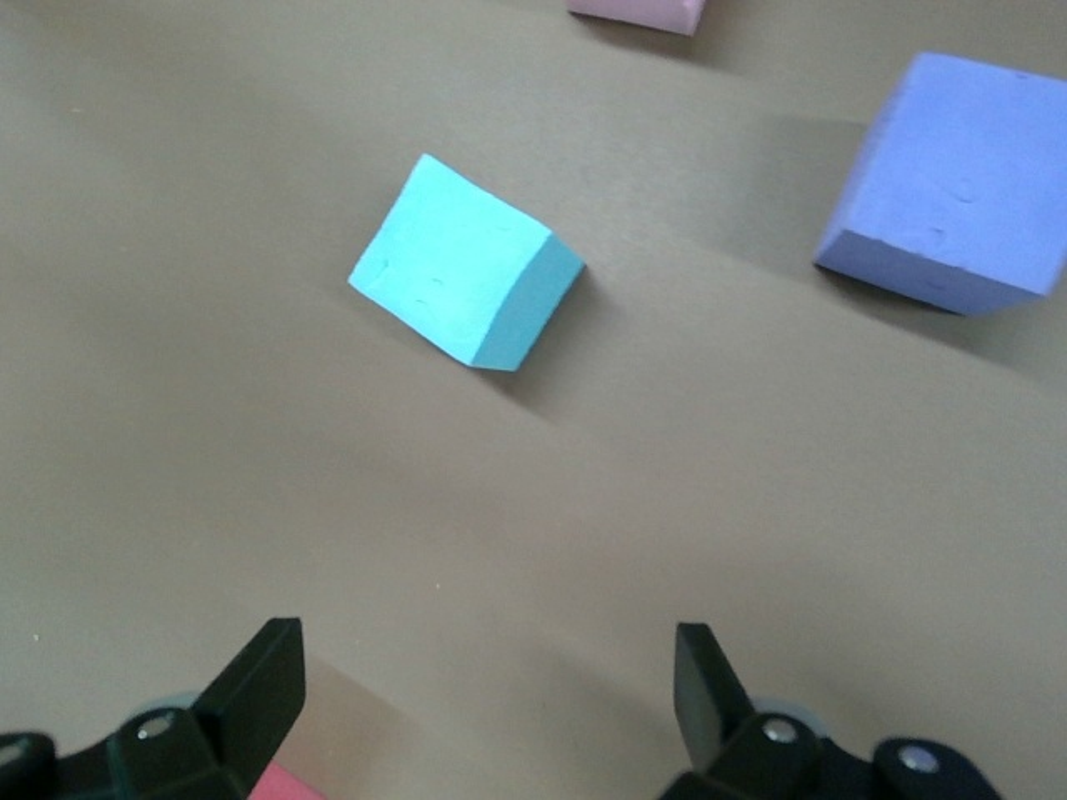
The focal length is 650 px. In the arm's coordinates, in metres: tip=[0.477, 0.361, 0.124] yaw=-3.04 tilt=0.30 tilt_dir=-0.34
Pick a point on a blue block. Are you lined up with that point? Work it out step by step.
Blue block: pixel (465, 264)
Where the gripper would land: (590, 536)
Error right in the image ≈ -0.036 m
Error up in the image ≈ 0.113 m
Image right, in the arm's axes = (cos(yaw), sin(yaw)) = (cos(-3.04), sin(-3.04)) = (-0.995, -0.101)
Image up, in the arm's axes = (-sin(yaw), cos(yaw)) = (0.101, -0.995)
Move = error right · image right + error up · image up = -0.036 · (-0.995, -0.101) + 0.113 · (0.101, -0.995) = (0.047, -0.109) m
Target = tip + move = (0.477, 0.361) + (0.047, -0.109) = (0.524, 0.252) m
Distance to move = √(0.047² + (-0.109)²) = 0.119 m
Lined up (within 0.02 m)? 0.119 ≥ 0.02, so no
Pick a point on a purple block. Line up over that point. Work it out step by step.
Purple block: pixel (952, 185)
Where the gripper would land: (590, 536)
Error right in the image ≈ 0.129 m
Error up in the image ≈ 0.127 m
Image right, in the arm's axes = (cos(yaw), sin(yaw)) = (cos(-3.04), sin(-3.04)) = (-0.995, -0.101)
Image up, in the arm's axes = (-sin(yaw), cos(yaw)) = (0.101, -0.995)
Move = error right · image right + error up · image up = 0.129 · (-0.995, -0.101) + 0.127 · (0.101, -0.995) = (-0.116, -0.139) m
Target = tip + move = (0.477, 0.361) + (-0.116, -0.139) = (0.361, 0.222) m
Distance to move = √((-0.116)² + (-0.139)²) = 0.181 m
Already lined up (within 0.02 m)? 0.181 ≥ 0.02, so no
